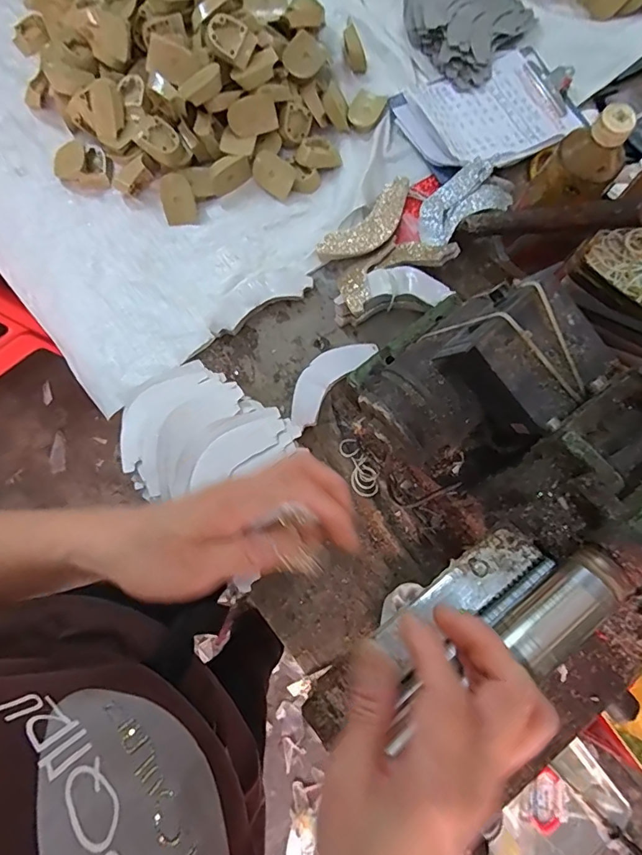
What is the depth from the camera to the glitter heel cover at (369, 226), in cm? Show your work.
Opposite edges: (319, 258), (409, 184)
Physical size parallel to the image plane ≈ 14.0 cm
Size in the image = sqrt((409 - 319)^2 + (258 - 184)^2) = 117 px
Focal length ≈ 480 px
Depth = focal length * physical size / size in the image = 480 * 14.0 / 117 = 57.4 cm
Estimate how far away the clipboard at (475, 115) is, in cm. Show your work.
Opposite edges: (413, 145), (557, 89)
Physical size parallel to the image plane ≈ 19.3 cm
Size in the image = sqrt((557 - 413)^2 + (145 - 89)^2) = 155 px
Depth = focal length * physical size / size in the image = 480 * 19.3 / 155 = 59.8 cm
